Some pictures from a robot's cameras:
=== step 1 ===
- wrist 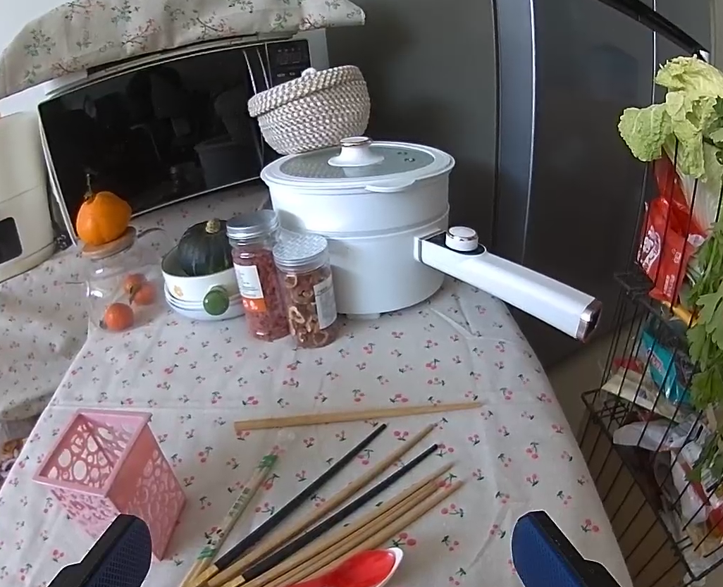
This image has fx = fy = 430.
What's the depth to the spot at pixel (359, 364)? 463 millimeters
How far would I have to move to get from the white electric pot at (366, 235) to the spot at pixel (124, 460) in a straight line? 326 millimeters
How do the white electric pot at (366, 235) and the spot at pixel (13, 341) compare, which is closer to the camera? the white electric pot at (366, 235)
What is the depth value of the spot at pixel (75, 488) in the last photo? 215 millimeters
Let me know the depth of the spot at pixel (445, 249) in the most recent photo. 457 millimeters
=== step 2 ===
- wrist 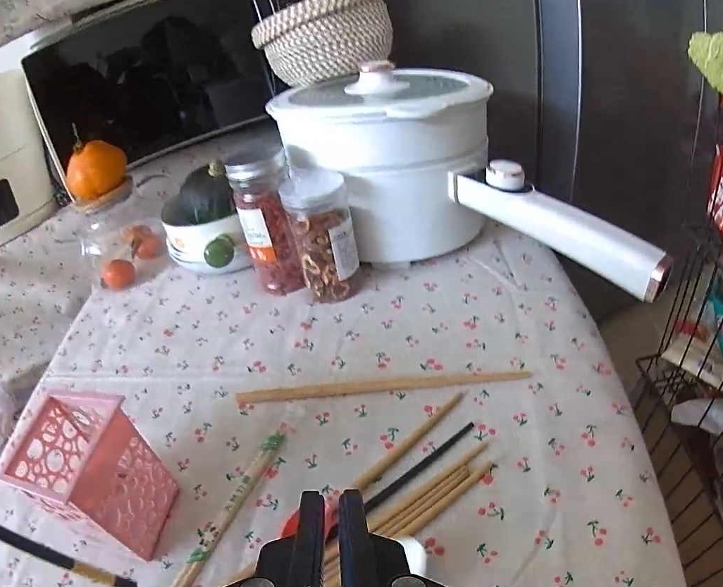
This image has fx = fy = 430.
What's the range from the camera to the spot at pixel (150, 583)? 214 millimeters
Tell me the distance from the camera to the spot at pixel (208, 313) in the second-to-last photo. 482 millimeters
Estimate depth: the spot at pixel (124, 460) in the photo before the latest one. 238 millimeters
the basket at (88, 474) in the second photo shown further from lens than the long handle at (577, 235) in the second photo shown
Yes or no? no
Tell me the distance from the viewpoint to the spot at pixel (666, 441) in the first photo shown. 358 millimeters
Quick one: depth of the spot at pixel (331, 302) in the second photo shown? 429 millimeters
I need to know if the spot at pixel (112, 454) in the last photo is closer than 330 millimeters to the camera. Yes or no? yes
